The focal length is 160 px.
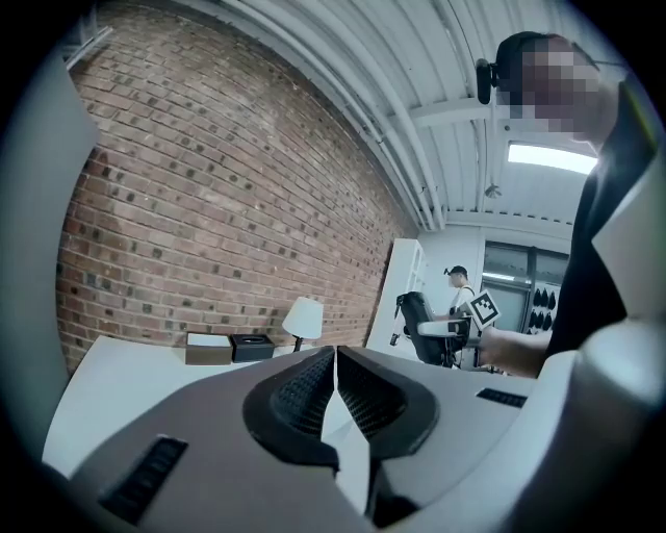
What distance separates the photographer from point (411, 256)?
1.612 meters

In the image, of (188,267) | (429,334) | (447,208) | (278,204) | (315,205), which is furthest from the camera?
(447,208)

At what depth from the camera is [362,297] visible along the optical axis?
1549 mm

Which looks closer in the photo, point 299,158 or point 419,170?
point 299,158

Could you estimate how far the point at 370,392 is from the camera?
69 mm

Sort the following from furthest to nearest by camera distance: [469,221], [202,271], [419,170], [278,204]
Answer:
[469,221], [419,170], [278,204], [202,271]

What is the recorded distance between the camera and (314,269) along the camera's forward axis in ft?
3.459

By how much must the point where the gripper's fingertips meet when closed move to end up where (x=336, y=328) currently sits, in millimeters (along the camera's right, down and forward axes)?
(24, 488, 1206)

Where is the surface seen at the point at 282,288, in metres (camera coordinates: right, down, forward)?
(-0.297, 0.132, 0.894)

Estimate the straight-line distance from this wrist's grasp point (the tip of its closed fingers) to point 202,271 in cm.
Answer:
75.2

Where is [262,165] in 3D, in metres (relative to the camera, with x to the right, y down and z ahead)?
(-0.366, -0.531, 0.695)

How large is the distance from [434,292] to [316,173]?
7.941ft

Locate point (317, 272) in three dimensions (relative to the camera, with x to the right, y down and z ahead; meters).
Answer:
(-0.105, 0.039, 1.080)

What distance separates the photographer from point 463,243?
7.230ft

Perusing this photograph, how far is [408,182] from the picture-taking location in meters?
1.715

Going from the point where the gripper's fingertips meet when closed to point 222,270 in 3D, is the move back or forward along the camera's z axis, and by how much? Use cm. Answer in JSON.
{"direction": "forward", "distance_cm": 53.4}

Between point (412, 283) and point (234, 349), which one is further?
point (412, 283)

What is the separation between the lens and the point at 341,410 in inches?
20.27

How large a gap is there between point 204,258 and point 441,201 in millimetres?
3144

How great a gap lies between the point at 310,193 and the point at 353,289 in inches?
35.06

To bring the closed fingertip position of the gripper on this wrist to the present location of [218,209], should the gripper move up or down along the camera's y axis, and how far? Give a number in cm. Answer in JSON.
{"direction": "up", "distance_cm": 30.9}

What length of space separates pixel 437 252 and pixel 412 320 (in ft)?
8.830

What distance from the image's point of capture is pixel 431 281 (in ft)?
7.693

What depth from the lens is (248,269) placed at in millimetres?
736

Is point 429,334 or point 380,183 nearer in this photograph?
point 429,334

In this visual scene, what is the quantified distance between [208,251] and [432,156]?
7.874 ft

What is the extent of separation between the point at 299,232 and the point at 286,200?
20.2 cm
